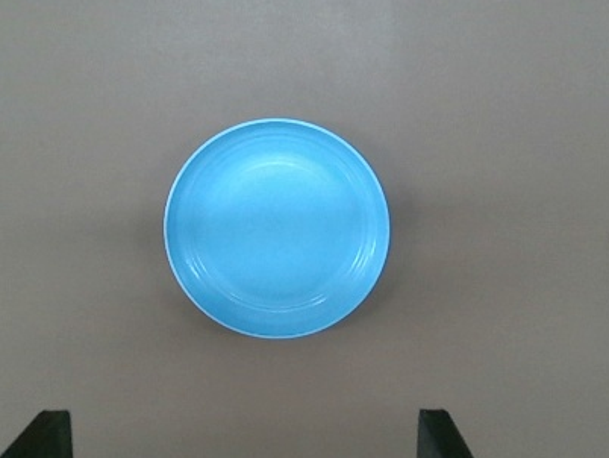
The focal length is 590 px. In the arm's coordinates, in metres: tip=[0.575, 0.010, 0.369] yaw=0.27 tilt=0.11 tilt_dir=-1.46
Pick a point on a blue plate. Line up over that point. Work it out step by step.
Blue plate: pixel (276, 217)
Where the gripper would land: (278, 189)
Error right in the image ≈ -0.002 m
Error up in the image ≈ -0.026 m
Image right, in the arm's axes = (cos(yaw), sin(yaw)) = (cos(0.27), sin(0.27)) = (0.964, 0.267)
Image up, in the arm's axes = (-sin(yaw), cos(yaw)) = (-0.267, 0.964)
Move = error right × image right + error up × image up = -0.002 × (0.964, 0.267) + (-0.026) × (-0.267, 0.964) = (0.005, -0.026) m
Goal = tip + move = (0.575, 0.010) + (0.005, -0.026) = (0.580, -0.016) m
Distance to move = √(0.005² + (-0.026)²) = 0.026 m
Lined up before the move (within 0.02 m)? 0.026 ≥ 0.02, so no
